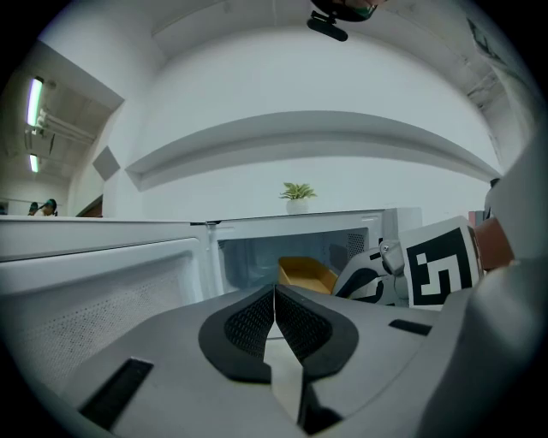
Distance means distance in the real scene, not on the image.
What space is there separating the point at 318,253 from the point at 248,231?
34.2 cm

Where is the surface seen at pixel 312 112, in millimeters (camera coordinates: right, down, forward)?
(177, -482, 469)

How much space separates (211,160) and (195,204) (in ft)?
0.889

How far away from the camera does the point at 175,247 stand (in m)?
0.125

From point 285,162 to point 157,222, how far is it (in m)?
0.635

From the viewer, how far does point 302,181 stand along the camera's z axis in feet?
2.040

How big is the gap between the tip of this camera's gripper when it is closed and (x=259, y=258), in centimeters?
39.4

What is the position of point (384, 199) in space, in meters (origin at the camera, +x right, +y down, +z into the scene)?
(0.614, -0.108, 0.573)

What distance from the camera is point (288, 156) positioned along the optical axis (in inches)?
24.85

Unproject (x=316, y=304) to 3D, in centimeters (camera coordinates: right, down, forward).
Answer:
(2.6, 5.1, 6.7)

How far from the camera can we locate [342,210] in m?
0.597

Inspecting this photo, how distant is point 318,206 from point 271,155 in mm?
359

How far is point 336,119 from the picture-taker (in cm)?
50.0

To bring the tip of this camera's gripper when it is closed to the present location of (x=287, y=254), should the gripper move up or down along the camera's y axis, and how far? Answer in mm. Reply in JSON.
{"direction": "down", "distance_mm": 81}

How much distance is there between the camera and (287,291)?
3.67 inches

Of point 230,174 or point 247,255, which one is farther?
point 230,174

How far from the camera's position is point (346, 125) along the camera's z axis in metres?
0.535

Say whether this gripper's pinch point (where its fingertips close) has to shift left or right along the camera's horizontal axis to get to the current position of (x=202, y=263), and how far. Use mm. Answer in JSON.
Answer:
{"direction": "left", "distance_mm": 109}

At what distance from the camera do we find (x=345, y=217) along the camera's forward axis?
0.211 meters

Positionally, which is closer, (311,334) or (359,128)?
(311,334)

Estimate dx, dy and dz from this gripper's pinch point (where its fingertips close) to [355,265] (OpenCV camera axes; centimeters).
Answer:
(10.9, 1.2, 4.8)

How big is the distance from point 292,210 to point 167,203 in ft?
2.738

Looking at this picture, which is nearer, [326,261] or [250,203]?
[326,261]

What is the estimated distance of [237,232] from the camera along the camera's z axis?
207 millimetres

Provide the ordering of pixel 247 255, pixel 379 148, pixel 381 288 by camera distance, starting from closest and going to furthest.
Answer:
pixel 381 288 < pixel 247 255 < pixel 379 148

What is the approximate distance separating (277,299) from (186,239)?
128 millimetres

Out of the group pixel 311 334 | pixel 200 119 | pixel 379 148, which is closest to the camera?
pixel 311 334
